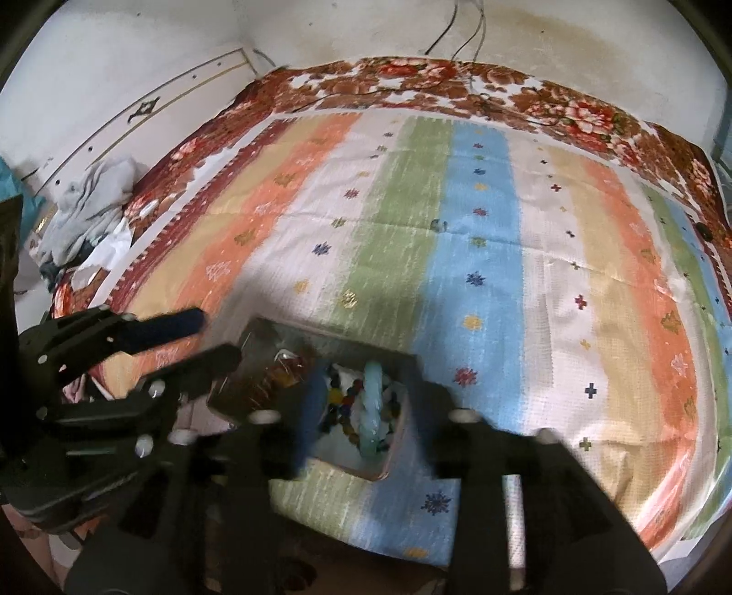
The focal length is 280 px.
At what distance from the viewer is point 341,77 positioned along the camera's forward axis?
2.495 feet

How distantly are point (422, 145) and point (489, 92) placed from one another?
462 millimetres

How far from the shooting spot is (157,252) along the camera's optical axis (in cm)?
38.7

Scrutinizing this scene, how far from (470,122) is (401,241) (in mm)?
448

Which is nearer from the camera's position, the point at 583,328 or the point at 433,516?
the point at 433,516

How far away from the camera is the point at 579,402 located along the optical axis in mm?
203

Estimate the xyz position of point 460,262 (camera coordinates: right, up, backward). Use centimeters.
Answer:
(11.1, 4.0, -31.9)

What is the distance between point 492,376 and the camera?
0.773 ft

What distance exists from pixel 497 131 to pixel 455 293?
48.3cm

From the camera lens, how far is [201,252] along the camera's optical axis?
0.373m

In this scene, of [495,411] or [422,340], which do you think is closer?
[495,411]

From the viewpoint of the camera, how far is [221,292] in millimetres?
320

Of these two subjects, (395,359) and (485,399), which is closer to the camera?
(395,359)

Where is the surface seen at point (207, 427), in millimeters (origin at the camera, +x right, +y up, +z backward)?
(-160, -132, -228)

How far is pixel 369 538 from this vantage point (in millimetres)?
169

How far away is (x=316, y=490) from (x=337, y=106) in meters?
0.826

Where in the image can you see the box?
(336,445)

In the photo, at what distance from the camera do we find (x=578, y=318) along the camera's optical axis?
0.848ft

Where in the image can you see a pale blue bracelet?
(373, 408)
